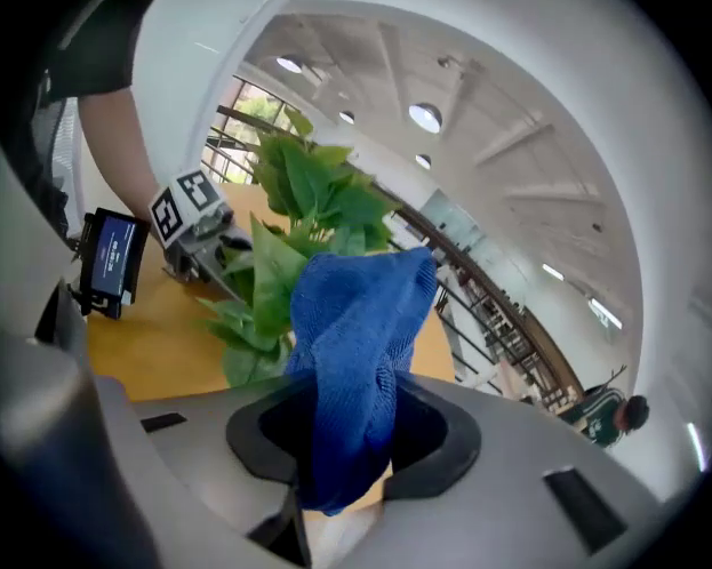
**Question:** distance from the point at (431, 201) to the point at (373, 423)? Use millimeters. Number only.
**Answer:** 5492

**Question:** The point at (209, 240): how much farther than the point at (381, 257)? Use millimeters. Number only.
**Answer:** 77

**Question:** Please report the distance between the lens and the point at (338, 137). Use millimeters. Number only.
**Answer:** 4171

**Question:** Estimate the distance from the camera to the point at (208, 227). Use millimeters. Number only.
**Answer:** 175

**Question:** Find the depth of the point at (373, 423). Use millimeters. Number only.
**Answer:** 72

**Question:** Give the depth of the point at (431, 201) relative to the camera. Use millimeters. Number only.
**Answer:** 4483

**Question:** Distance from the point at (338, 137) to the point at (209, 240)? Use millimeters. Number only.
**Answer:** 5841

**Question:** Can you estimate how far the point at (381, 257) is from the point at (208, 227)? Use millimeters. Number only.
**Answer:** 222

